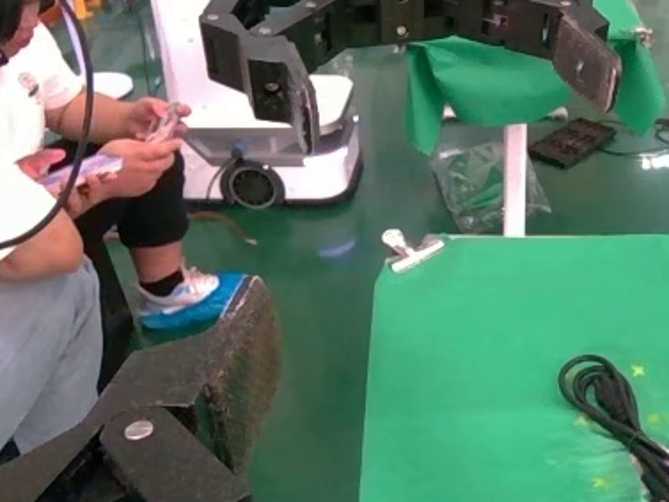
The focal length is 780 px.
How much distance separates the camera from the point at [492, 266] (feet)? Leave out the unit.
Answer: 2.8
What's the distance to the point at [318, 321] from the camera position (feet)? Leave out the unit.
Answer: 6.0
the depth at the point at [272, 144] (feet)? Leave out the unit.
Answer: 6.6
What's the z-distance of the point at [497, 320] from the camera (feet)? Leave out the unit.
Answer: 2.5
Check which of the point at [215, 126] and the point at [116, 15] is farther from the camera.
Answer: point at [116, 15]
